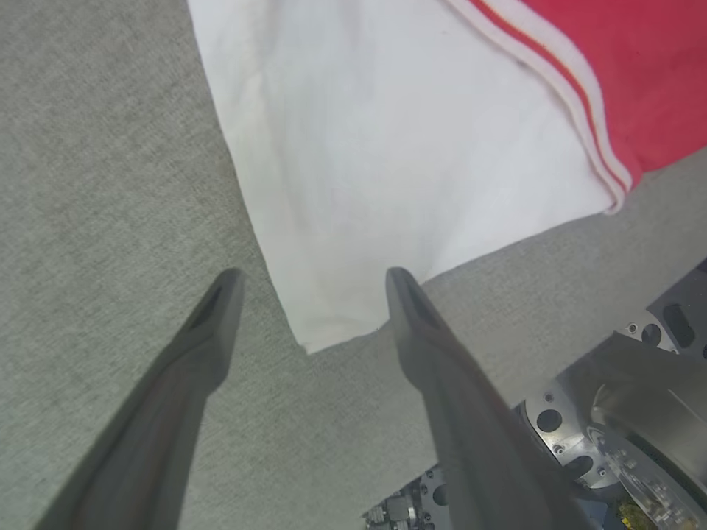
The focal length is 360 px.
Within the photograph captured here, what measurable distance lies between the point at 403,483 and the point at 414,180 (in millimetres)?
131

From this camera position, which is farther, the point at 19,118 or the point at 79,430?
the point at 79,430

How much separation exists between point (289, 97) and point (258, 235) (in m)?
0.048

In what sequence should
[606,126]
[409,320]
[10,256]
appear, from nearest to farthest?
1. [409,320]
2. [10,256]
3. [606,126]

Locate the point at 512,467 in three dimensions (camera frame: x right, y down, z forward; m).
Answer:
(0.024, 0.030, 0.056)

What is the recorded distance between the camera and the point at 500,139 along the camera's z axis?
0.434 ft

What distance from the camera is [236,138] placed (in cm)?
11.7

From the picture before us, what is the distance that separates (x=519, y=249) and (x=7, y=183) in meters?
0.184

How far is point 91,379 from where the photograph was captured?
126 mm

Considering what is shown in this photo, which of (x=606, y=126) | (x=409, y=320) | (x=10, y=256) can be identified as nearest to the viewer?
(x=409, y=320)

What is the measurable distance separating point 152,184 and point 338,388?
10.2cm

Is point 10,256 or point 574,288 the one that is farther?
point 574,288

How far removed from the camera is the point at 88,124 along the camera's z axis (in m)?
0.110

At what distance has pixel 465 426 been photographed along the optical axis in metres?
0.064

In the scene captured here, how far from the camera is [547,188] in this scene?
0.460 feet

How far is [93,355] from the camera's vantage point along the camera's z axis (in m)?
0.124

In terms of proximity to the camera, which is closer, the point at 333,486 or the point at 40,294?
the point at 40,294

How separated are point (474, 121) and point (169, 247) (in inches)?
4.54

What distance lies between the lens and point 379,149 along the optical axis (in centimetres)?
12.5

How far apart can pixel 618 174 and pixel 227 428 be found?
181 mm

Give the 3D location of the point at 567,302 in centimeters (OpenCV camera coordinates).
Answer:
(8.8, 1.5, 15.5)

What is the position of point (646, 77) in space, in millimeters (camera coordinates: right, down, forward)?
(109, -70, 135)

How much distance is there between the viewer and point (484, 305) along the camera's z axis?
0.149 meters
